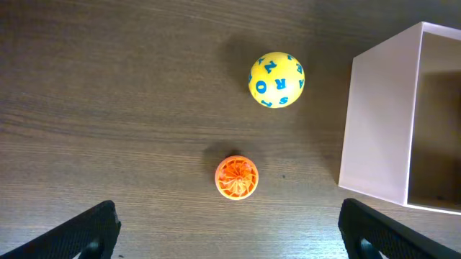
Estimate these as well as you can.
> Judging by the image, how wide do you think the yellow ball is?
[a] 114 millimetres
[b] 209 millimetres
[c] 384 millimetres
[d] 62 millimetres
[d] 62 millimetres
